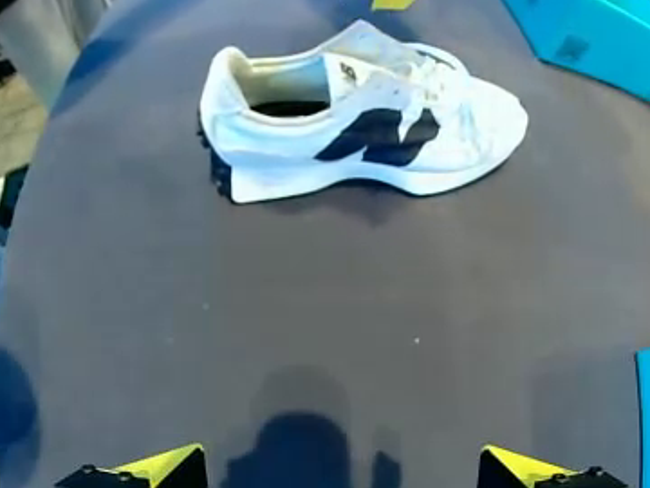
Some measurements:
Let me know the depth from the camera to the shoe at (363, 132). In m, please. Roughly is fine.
0.27 m.
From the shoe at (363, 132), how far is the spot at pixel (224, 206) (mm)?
132 mm.
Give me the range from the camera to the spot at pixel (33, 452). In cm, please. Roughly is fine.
22 cm.
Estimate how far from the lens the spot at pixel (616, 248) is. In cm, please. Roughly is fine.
32 cm.
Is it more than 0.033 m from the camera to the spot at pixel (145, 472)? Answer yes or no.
Yes.
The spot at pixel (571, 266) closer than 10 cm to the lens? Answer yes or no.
No.
